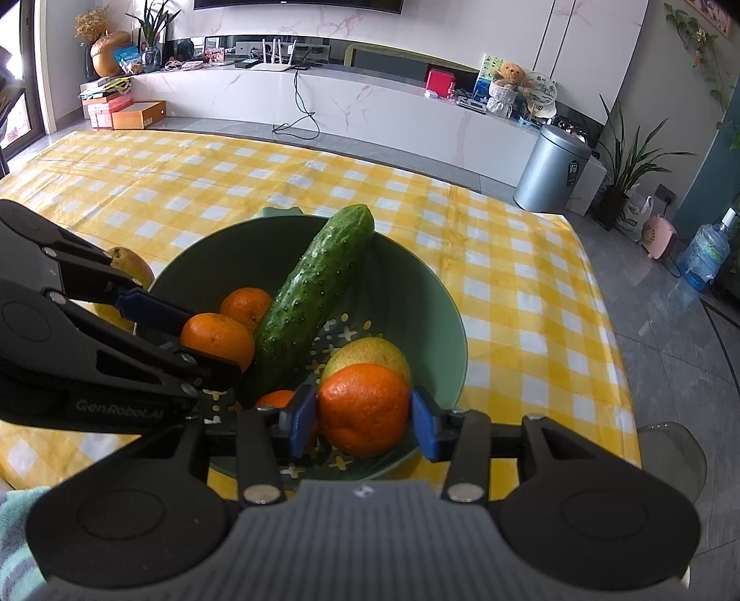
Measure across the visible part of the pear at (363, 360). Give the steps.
Real span ≈ 4.8 cm
Opposite edges: (330, 359), (407, 362)
Span in the image = √((407 - 330)² + (362 - 359)²) = 77 px
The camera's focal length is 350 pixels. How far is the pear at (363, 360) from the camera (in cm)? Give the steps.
Depth = focal length × real span / span in the image = 350 × 4.8 / 77 = 21.8 cm
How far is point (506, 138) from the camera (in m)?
1.40
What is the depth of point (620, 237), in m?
1.52
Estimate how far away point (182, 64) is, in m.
1.48
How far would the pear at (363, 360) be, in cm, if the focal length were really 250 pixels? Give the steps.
Depth = focal length × real span / span in the image = 250 × 4.8 / 77 = 15.6 cm
